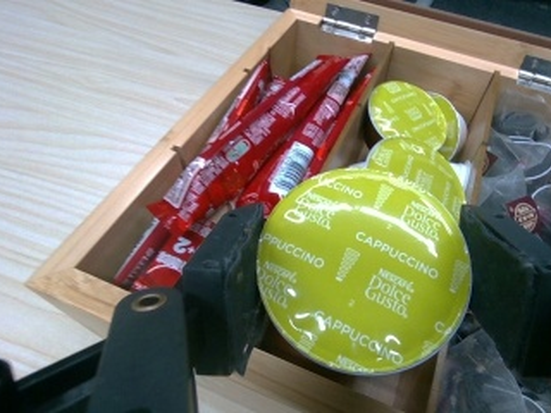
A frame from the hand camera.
**To pick up the lime-green Cappuccino capsule, how wide is it across? Use m. Return JSON.**
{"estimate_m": 0.045}

**Please report the distance between the lens and the lime-green Cappuccino capsule. Use m. Return JSON.**
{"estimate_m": 0.077}

